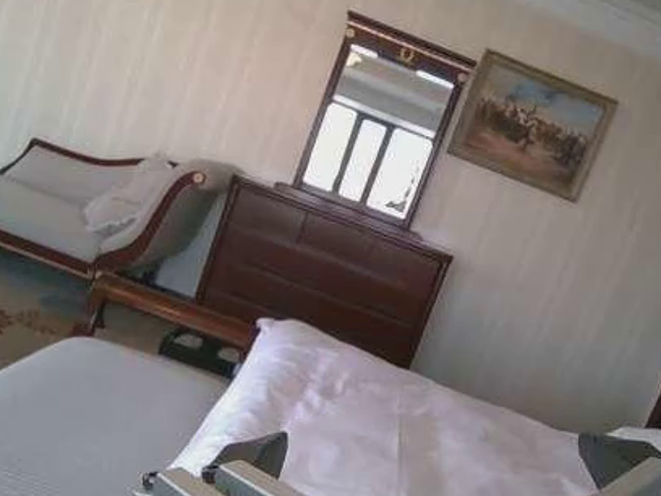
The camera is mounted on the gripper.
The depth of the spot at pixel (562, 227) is 360 cm.
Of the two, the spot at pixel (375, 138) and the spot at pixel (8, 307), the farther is the spot at pixel (375, 138).
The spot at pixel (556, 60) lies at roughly 353 cm from the camera.
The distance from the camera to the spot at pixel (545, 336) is 366 cm.
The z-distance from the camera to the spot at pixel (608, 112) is 352 cm.
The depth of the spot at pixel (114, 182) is 361 cm.
